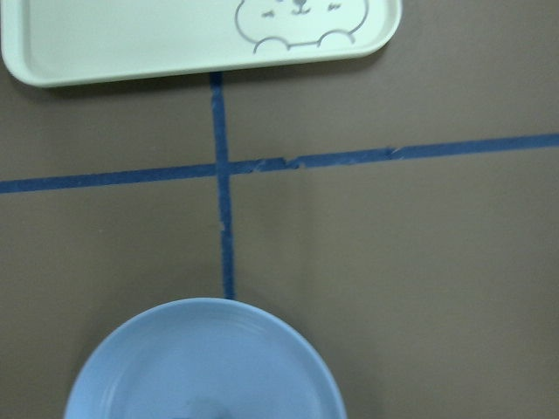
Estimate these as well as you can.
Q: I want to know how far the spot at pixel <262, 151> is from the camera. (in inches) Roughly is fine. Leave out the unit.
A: 12
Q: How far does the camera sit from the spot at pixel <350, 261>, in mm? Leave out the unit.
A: 306
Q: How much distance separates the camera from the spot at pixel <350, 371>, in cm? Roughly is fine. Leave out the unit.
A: 30
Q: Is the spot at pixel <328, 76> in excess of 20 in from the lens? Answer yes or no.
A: No.
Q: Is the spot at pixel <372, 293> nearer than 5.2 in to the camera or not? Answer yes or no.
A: No.
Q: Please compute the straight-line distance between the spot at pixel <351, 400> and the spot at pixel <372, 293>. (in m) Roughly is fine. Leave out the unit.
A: 0.08
